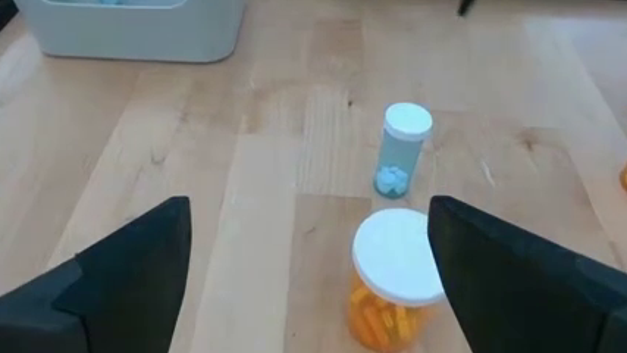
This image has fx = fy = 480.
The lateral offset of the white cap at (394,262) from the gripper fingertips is 4 cm right.
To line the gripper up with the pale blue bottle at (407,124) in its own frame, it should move 7 cm right and 3 cm down.
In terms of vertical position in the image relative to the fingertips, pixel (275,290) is further down.
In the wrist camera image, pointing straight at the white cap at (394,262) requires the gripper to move down.
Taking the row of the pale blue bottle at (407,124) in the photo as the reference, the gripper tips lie below it.
